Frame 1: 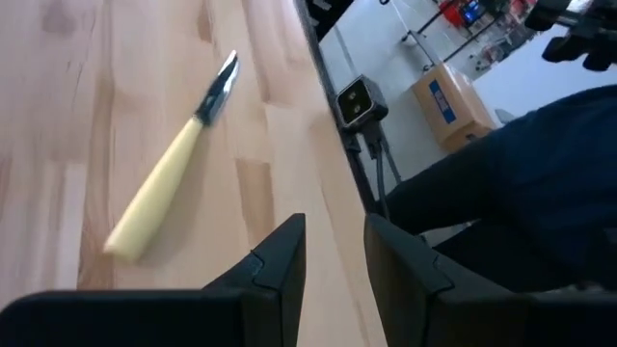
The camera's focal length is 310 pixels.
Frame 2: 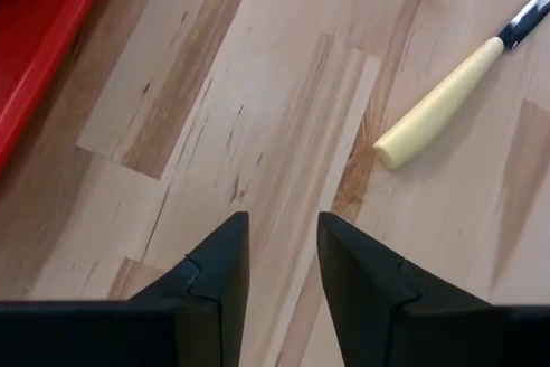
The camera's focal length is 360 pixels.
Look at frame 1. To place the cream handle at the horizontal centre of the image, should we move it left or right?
Right

